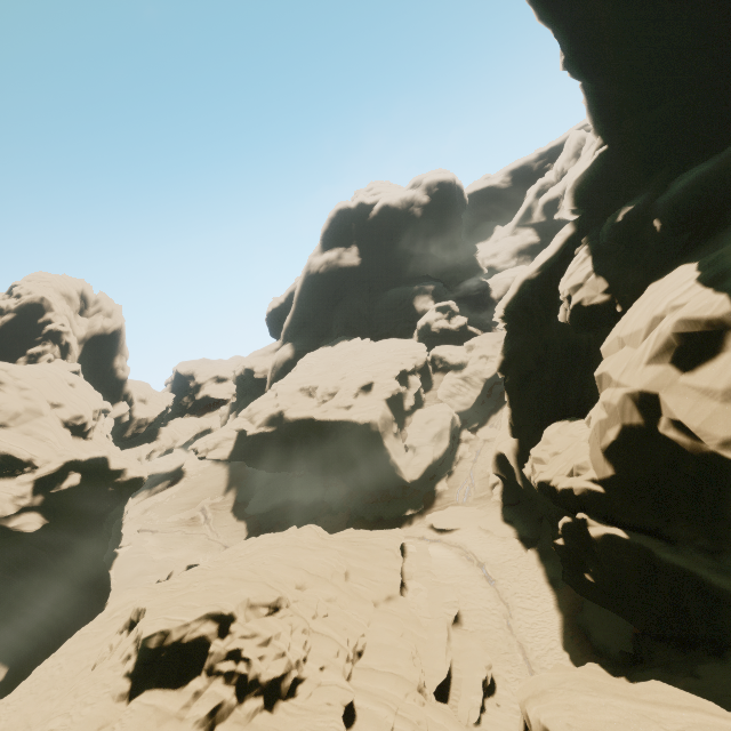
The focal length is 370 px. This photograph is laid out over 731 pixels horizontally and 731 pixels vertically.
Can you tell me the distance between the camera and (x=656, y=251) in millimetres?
16875

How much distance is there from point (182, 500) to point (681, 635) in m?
76.7

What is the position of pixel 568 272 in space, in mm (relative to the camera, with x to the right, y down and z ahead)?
(11787, -5412, 21250)

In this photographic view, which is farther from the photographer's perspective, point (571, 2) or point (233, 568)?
point (233, 568)

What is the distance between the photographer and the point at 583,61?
18906 millimetres

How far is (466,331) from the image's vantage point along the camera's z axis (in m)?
60.6

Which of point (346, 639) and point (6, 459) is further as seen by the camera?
point (6, 459)

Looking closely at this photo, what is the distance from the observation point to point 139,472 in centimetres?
4397

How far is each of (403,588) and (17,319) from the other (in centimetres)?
7356

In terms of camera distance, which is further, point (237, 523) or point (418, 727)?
point (237, 523)

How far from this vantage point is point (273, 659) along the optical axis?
51.0 ft

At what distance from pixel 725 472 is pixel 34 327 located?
84873 mm

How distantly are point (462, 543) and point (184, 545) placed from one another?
50141 mm

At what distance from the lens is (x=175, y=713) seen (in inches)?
528

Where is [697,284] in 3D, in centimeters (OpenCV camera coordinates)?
(1154, -280, 1271)

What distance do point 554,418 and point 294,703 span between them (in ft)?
69.5

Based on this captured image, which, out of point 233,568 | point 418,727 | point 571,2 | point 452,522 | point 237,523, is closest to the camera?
point 418,727

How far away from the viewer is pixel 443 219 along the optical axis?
7988 cm

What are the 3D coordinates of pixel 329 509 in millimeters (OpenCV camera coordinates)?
(-4747, 19061, 48219)

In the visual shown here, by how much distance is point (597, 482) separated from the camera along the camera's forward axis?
1554 cm

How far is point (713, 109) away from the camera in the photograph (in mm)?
15883

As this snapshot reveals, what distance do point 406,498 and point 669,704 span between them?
3277cm

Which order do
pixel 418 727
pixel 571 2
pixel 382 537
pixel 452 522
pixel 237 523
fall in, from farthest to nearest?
1. pixel 237 523
2. pixel 452 522
3. pixel 382 537
4. pixel 571 2
5. pixel 418 727
